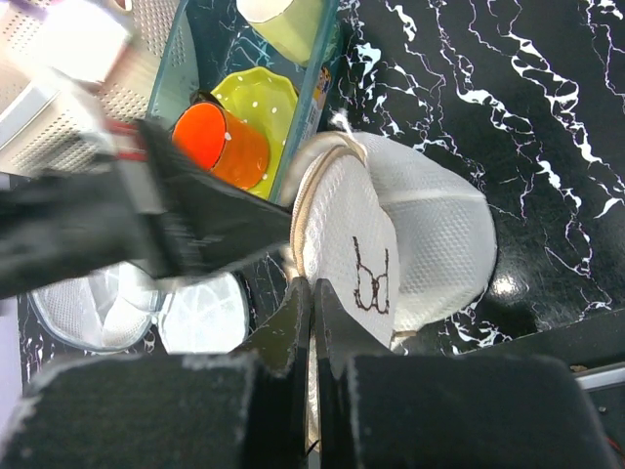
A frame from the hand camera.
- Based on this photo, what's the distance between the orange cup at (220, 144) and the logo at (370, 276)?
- 0.276 meters
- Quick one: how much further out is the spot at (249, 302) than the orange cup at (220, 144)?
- 0.086 meters
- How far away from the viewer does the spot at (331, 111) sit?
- 0.467 meters
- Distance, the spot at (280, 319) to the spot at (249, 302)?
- 0.401 meters
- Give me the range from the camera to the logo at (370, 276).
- 0.192 meters
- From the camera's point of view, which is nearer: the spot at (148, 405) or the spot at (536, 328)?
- The spot at (148, 405)
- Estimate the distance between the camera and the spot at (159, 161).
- 0.204 meters
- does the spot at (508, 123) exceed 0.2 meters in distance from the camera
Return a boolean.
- True
